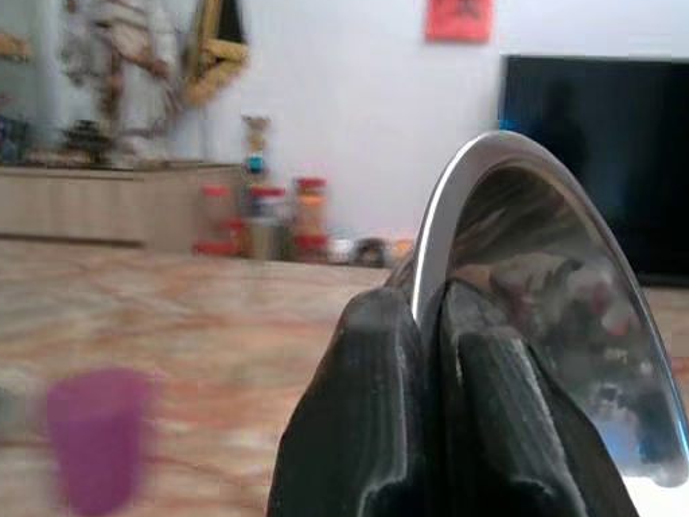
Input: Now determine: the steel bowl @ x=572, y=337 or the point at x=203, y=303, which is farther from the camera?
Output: point at x=203, y=303
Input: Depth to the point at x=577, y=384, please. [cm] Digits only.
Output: 19.7
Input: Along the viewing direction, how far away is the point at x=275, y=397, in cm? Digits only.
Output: 53.2
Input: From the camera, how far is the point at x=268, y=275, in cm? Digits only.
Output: 102.4
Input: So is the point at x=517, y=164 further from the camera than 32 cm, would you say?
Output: no
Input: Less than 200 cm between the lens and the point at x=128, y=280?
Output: yes
